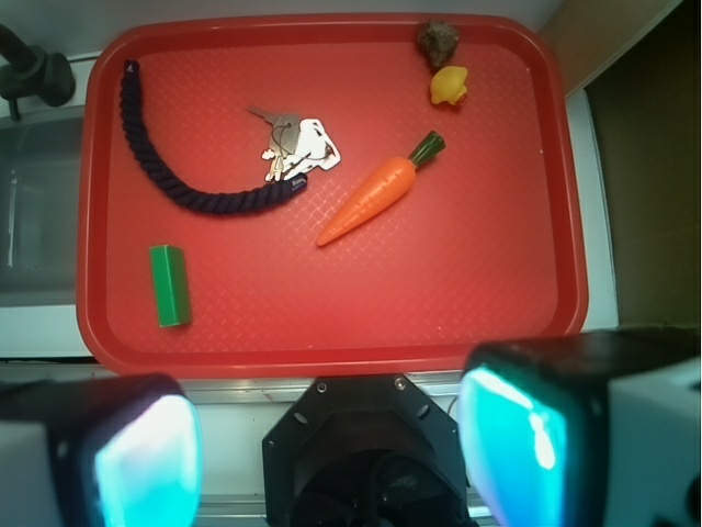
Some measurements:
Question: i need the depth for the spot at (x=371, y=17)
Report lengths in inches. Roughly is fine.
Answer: 12 in.

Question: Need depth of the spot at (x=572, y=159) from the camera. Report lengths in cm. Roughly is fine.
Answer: 29 cm.

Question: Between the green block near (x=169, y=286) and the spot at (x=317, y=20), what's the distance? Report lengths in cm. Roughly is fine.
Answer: 25 cm.

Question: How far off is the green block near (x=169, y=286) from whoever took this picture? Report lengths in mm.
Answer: 269 mm.

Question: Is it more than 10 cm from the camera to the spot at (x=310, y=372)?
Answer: Yes.

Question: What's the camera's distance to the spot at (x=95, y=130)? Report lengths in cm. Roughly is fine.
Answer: 29 cm.

